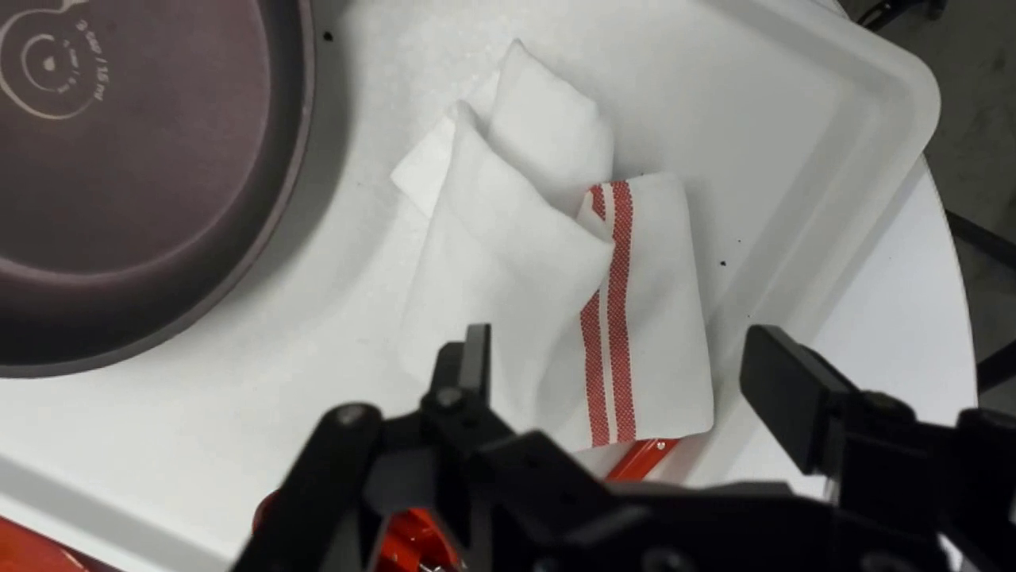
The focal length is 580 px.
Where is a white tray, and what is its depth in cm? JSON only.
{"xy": [763, 100], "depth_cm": 31.0}
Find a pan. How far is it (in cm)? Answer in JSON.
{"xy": [160, 110], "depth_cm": 30.9}
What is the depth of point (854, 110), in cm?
31.0
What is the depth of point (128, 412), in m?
0.34
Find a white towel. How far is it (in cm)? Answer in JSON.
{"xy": [601, 356], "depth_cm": 29.9}
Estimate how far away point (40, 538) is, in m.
0.34
